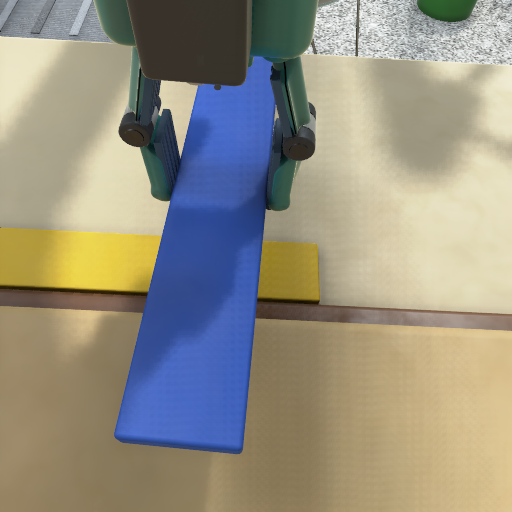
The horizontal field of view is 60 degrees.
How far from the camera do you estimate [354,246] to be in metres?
0.354

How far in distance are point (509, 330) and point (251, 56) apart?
10.60 inches

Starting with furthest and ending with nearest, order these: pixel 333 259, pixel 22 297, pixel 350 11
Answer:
pixel 350 11
pixel 333 259
pixel 22 297

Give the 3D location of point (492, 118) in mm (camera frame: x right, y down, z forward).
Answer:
(237, -138, 440)

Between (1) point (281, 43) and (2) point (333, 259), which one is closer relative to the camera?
(1) point (281, 43)

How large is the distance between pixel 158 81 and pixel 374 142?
0.275 meters

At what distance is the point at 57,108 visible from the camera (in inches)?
16.71

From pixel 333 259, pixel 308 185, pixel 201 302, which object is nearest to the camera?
pixel 201 302

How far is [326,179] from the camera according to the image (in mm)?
390

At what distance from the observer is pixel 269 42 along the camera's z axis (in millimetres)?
142

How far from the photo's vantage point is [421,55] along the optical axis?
74.20 inches

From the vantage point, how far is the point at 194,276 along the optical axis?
204 millimetres

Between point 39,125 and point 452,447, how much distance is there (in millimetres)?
423

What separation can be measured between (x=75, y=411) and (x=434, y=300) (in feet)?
0.844

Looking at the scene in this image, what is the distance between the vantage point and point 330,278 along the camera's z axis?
0.338 meters

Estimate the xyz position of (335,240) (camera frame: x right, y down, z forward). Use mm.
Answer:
(65, -13, 356)

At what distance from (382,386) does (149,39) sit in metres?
0.227

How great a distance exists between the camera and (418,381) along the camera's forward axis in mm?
269

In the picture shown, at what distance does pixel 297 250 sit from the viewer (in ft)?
1.102

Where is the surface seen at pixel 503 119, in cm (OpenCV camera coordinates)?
(24.8, -13.7, 44.0)

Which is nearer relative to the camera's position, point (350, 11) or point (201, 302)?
point (201, 302)

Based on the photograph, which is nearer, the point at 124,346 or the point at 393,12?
the point at 124,346

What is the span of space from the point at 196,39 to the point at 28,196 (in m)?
0.303
